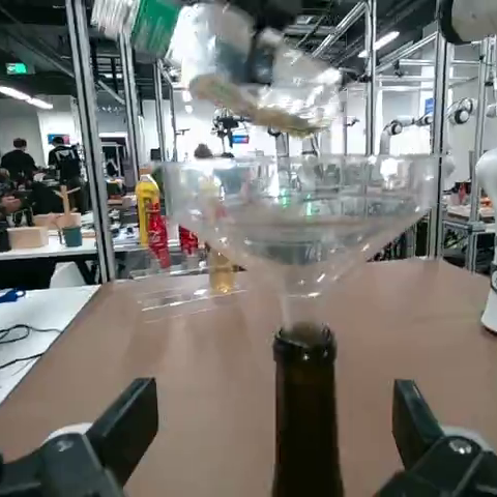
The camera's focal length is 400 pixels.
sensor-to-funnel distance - 14 centimetres
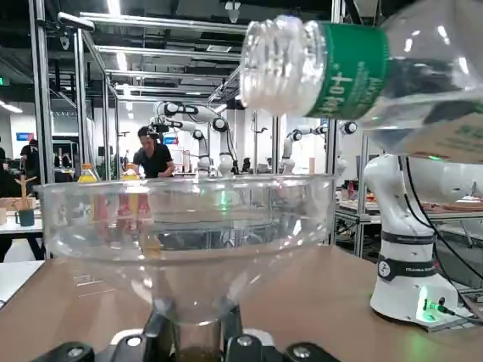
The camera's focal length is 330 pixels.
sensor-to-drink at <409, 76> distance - 18 centimetres
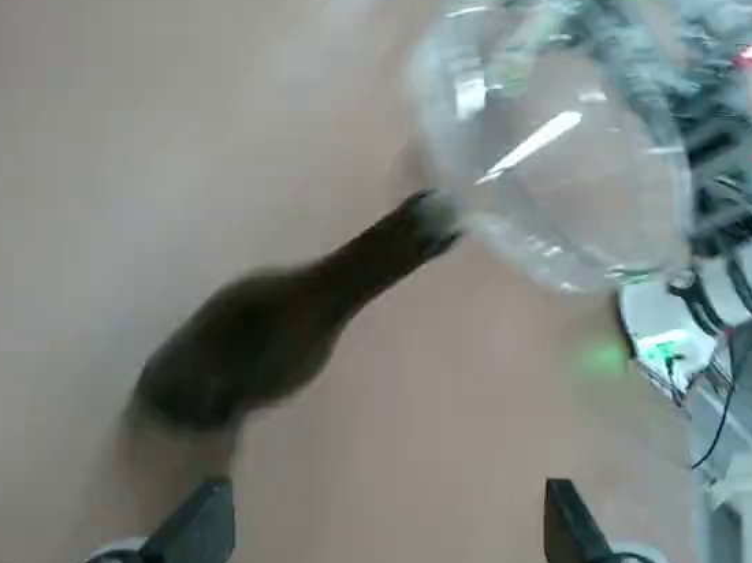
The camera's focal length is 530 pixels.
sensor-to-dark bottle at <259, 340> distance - 31 centimetres
